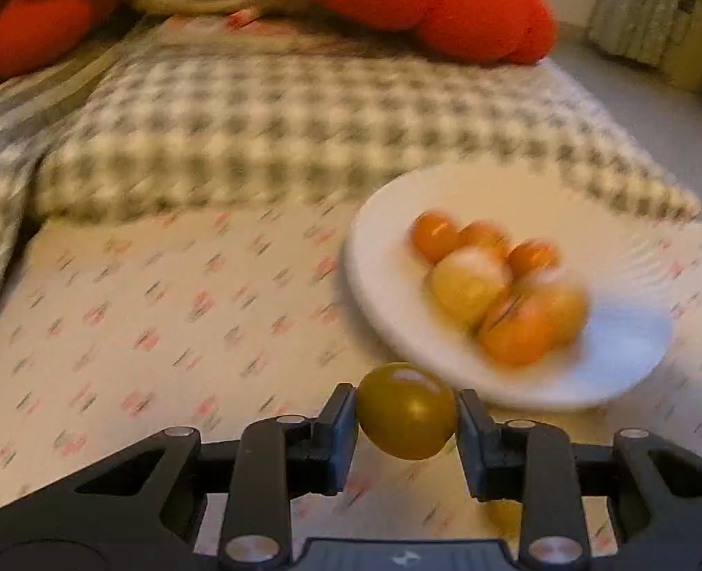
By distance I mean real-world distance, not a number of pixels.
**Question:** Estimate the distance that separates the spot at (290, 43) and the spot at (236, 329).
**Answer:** 309 mm

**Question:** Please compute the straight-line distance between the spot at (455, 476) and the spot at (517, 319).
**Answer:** 88 mm

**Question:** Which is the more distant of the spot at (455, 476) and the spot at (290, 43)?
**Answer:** the spot at (290, 43)

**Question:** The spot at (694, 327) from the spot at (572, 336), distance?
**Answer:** 149 mm

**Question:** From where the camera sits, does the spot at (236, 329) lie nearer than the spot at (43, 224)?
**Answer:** yep

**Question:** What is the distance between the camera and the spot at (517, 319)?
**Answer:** 257 mm

